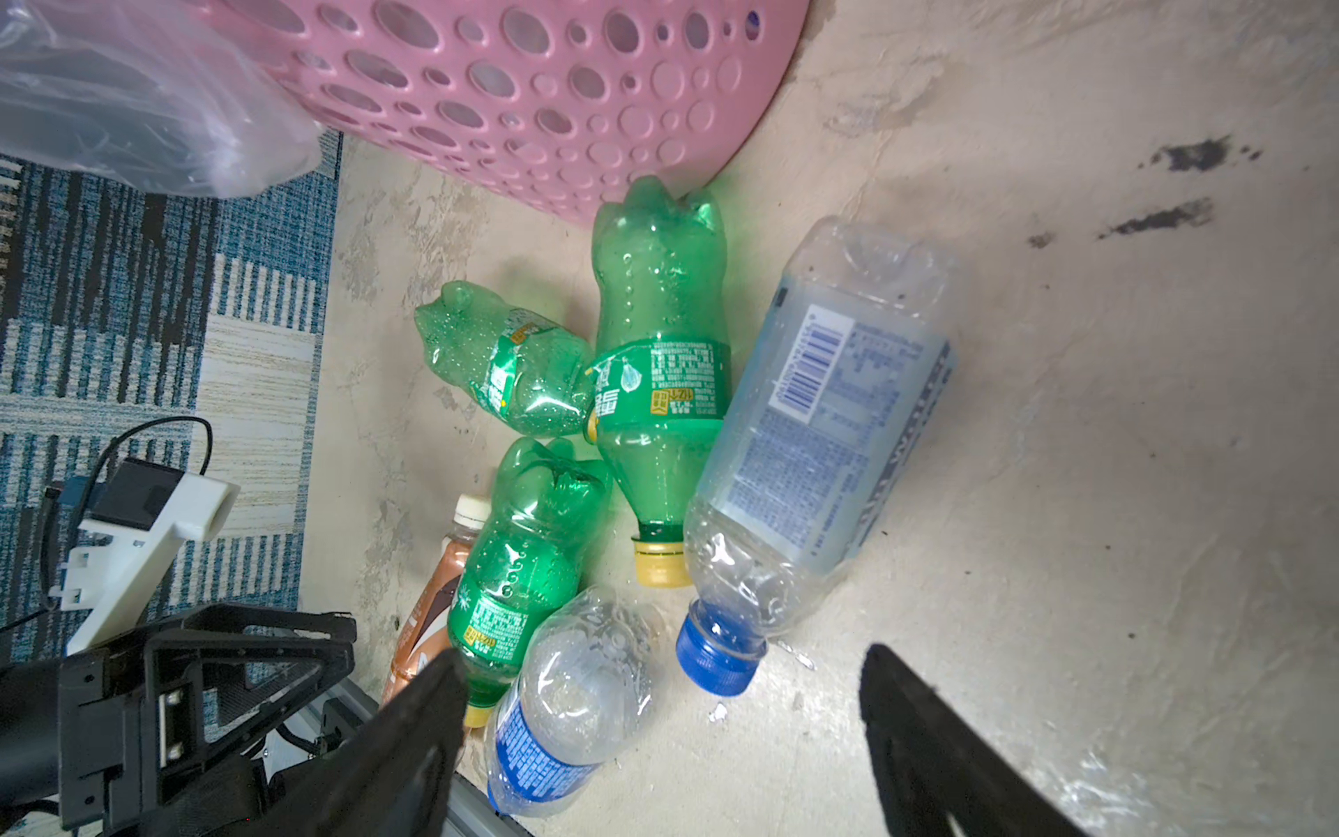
What's the minimum gripper opening that fits around the label located at [662, 379]? Round it.
Answer: 0.03 m
